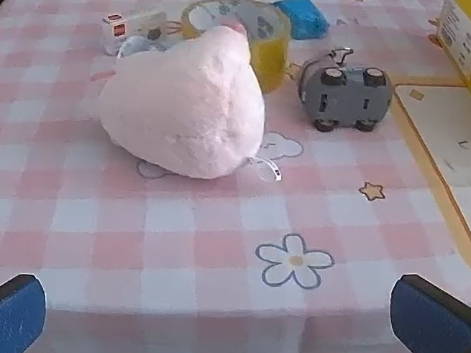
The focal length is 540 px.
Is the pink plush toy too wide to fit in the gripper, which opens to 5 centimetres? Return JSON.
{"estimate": true}
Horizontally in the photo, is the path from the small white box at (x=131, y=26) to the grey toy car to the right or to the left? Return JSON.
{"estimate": "right"}
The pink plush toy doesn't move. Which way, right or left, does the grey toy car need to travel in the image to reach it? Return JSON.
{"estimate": "left"}
